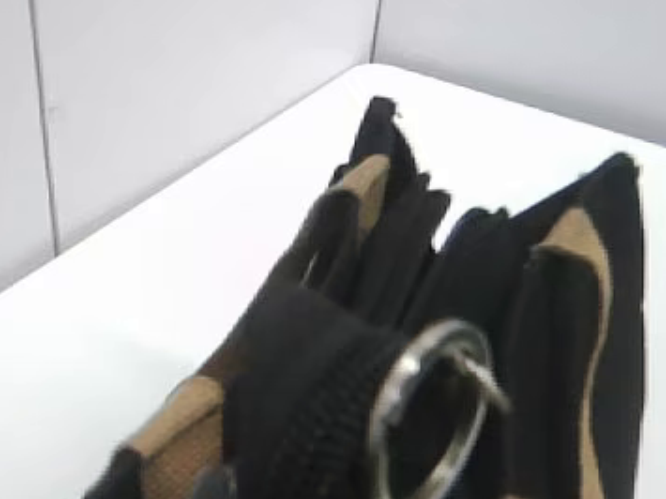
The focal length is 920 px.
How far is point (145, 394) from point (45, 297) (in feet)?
0.288

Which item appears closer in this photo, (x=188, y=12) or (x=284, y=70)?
(x=188, y=12)

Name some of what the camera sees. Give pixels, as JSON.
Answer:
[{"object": "zipper", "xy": [423, 426]}]

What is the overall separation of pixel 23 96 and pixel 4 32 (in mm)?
38

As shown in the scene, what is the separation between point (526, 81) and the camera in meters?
0.784

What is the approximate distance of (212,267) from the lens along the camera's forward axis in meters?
0.476

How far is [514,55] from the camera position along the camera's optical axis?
78.9cm

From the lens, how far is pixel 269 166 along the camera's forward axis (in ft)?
1.846

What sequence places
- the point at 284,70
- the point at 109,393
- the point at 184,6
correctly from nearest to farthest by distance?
the point at 109,393
the point at 184,6
the point at 284,70

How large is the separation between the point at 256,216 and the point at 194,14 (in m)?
0.161

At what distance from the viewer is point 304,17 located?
0.715 metres

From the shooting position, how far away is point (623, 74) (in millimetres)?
751

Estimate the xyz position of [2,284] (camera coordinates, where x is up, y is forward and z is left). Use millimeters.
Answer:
(-20, 517, 190)

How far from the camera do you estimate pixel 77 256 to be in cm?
47.8

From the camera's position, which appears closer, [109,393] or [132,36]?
[109,393]

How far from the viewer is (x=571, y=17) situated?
767 mm

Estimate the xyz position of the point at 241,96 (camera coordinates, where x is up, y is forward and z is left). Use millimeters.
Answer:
(112, 678, 68)

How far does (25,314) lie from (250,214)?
141 mm
